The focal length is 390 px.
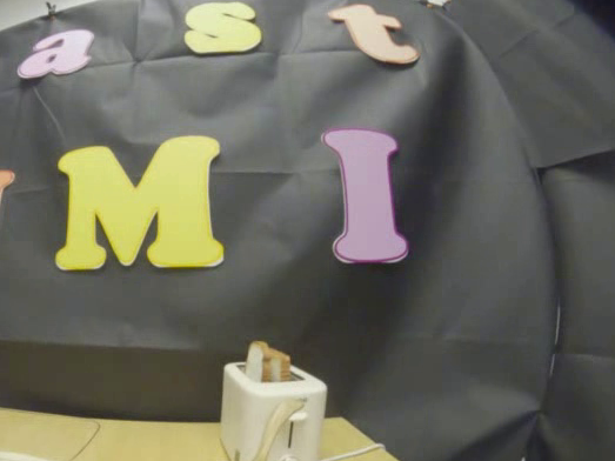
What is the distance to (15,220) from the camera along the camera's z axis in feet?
2.248

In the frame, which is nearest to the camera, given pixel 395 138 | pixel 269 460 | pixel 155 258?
pixel 269 460

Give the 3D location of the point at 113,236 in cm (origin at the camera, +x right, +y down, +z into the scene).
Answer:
(-37.2, 0.2, 69.4)

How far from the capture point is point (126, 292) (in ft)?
2.189

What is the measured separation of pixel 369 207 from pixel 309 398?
0.409 metres

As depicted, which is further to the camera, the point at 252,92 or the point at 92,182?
the point at 252,92

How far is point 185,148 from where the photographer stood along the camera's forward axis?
75.8 cm

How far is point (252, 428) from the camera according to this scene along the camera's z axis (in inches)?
17.37

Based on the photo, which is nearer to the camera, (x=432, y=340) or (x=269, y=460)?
(x=269, y=460)

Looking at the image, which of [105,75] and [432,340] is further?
[105,75]

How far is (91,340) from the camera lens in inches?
24.69

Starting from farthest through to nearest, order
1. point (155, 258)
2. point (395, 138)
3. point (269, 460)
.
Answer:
point (395, 138)
point (155, 258)
point (269, 460)

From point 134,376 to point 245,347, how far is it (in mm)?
228

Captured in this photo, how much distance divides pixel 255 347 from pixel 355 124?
21.16 inches

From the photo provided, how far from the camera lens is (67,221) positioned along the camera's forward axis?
0.697 m

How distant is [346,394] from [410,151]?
570 mm

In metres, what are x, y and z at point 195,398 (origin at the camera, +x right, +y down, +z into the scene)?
(-0.203, 0.362, 0.654)

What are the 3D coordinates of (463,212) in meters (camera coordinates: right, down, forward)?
(0.331, -0.066, 0.769)

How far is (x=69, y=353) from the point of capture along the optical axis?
2.019 ft

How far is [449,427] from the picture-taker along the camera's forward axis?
67.8 cm

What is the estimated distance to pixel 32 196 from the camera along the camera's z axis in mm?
709

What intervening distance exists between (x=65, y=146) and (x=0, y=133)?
235 mm

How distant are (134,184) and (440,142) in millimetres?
648
